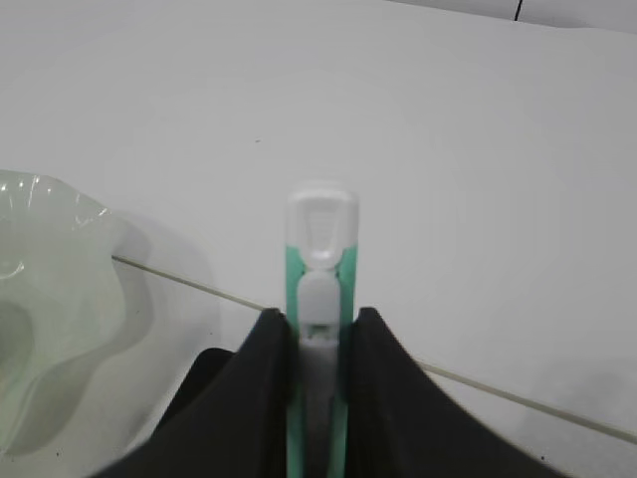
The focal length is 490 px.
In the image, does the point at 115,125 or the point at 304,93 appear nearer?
the point at 115,125

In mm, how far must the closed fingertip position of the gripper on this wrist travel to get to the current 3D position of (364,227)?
249

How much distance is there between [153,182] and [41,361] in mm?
169

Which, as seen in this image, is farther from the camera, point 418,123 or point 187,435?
point 418,123

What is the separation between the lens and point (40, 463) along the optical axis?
0.785ft

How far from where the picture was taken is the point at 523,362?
284 mm

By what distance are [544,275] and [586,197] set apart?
10.3cm

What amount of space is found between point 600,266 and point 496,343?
4.23 inches

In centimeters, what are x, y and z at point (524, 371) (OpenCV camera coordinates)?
(11.6, 8.6, 28.0)

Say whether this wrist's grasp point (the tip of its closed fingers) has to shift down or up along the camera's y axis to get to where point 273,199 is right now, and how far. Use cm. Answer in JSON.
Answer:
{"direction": "up", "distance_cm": 4.2}

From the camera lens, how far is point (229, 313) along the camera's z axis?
1.010ft

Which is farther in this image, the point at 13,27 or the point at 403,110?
the point at 13,27

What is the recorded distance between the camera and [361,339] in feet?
0.326

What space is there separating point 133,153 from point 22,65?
0.781 feet

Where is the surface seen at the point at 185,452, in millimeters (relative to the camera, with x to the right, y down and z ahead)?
(-18, 30, 64)

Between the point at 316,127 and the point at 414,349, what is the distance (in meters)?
0.249

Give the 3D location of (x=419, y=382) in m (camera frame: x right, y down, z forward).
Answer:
(0.017, 0.028, 0.084)

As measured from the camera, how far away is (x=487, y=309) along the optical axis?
0.312 m

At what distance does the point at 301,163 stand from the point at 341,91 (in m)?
0.137

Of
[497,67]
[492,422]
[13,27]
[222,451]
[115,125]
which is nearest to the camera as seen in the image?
[222,451]

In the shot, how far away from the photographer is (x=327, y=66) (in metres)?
0.563

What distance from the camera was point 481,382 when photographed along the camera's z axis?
274 mm

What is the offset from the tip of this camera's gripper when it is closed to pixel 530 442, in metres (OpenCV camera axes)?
(0.108, 0.087, 0.129)

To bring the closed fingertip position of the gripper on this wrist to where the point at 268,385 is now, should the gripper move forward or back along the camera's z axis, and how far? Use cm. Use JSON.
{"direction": "back", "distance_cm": 3.8}

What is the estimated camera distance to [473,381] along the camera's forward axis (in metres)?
0.275

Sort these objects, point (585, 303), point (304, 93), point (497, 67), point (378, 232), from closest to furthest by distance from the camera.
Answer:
point (585, 303) → point (378, 232) → point (304, 93) → point (497, 67)

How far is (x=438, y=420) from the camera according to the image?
72 millimetres
